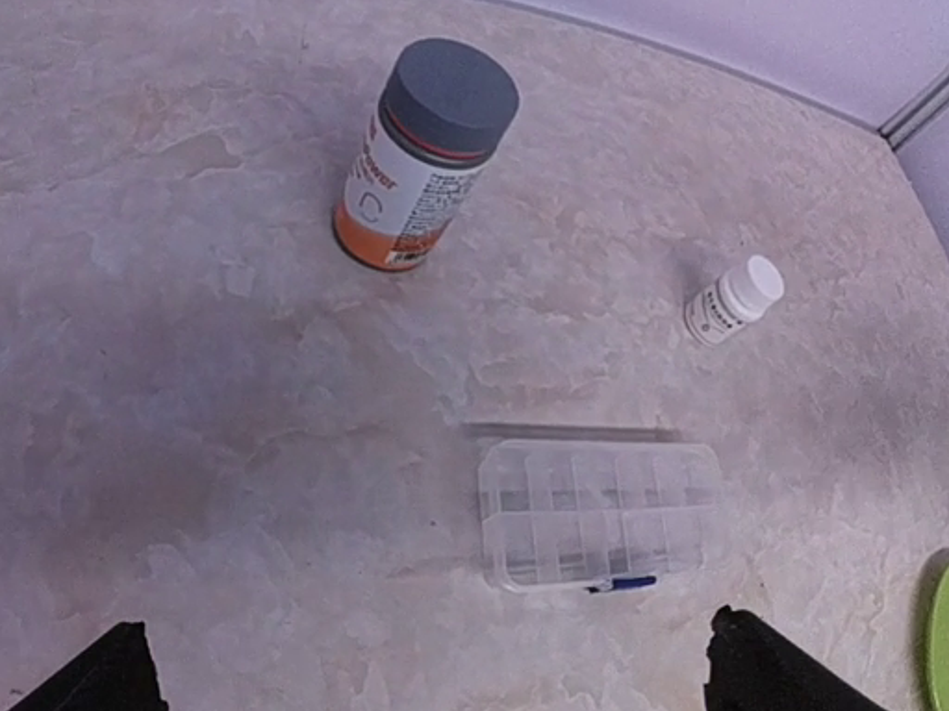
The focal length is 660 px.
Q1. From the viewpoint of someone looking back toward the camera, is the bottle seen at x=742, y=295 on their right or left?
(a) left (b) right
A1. a

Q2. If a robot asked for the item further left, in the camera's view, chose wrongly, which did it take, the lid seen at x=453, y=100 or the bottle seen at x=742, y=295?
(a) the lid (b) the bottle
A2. b

